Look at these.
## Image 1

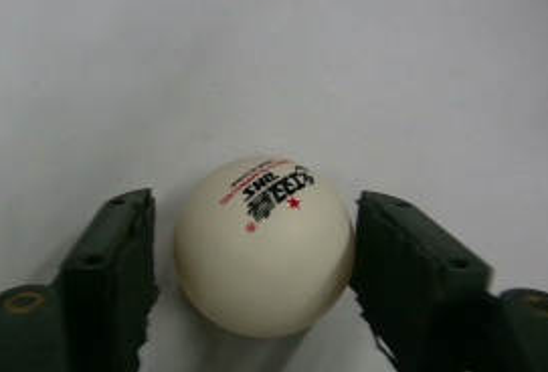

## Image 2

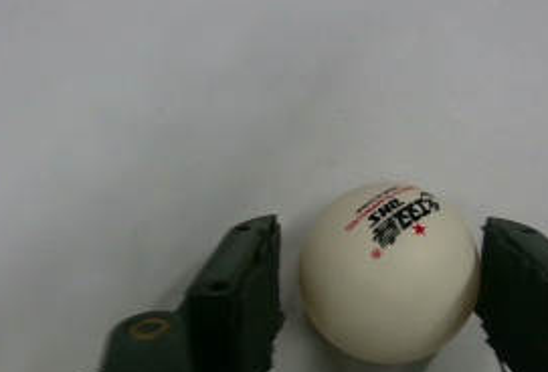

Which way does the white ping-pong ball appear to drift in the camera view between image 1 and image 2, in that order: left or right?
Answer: Right
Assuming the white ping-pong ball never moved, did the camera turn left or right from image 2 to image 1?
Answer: Right
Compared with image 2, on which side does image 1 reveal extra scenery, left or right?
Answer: Right
